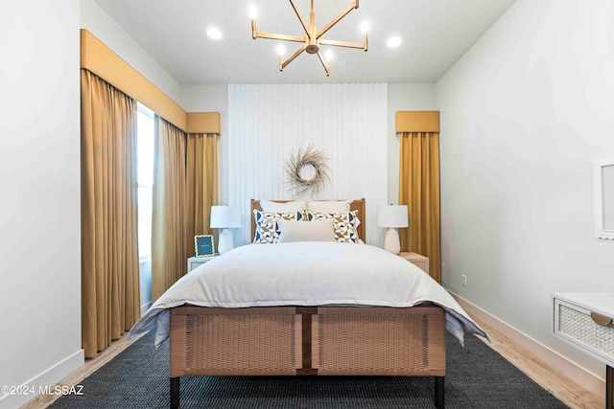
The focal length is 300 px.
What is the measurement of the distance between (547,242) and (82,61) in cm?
357

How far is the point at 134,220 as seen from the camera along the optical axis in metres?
2.84

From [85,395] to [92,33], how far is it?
8.42 feet

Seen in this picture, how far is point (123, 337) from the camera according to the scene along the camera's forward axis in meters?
2.62

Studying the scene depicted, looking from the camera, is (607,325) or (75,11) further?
(75,11)

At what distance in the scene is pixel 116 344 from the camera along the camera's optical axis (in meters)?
2.47

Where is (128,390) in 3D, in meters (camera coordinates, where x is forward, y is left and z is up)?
(1.83, 1.07, -1.12)

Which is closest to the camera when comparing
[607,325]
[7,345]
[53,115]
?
[607,325]

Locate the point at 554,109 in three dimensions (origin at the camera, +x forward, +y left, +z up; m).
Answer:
(2.10, -1.70, 0.66)

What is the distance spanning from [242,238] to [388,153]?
2.20m

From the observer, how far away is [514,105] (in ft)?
8.16

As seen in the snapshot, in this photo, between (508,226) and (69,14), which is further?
(508,226)

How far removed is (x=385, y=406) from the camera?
1653 millimetres

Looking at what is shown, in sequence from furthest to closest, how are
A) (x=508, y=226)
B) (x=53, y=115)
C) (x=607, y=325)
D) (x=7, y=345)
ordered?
(x=508, y=226), (x=53, y=115), (x=7, y=345), (x=607, y=325)

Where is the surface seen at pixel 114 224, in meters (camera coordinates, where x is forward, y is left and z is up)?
(2.54, 1.61, -0.17)

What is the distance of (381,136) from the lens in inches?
156

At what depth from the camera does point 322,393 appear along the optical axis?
69.9 inches

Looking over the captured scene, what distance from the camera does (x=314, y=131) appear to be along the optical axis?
156 inches

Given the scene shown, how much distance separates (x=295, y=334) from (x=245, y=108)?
10.2ft

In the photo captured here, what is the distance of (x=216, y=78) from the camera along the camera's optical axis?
377cm

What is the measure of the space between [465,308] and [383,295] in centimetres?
219

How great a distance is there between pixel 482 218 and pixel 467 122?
1049 millimetres
